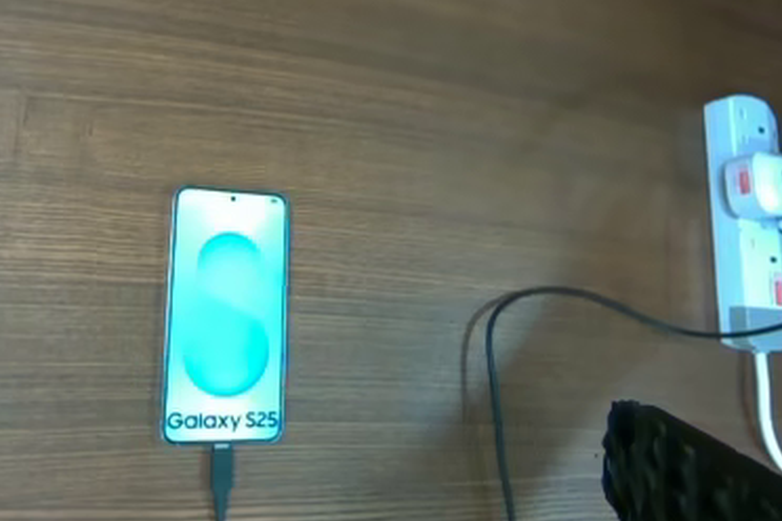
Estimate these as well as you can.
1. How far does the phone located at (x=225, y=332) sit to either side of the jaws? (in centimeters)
4.3 cm left, more or less.
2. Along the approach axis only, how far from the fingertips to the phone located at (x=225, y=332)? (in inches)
9.9 in more.
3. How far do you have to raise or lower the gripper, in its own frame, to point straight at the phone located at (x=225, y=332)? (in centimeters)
The gripper should go 17.5 cm down.
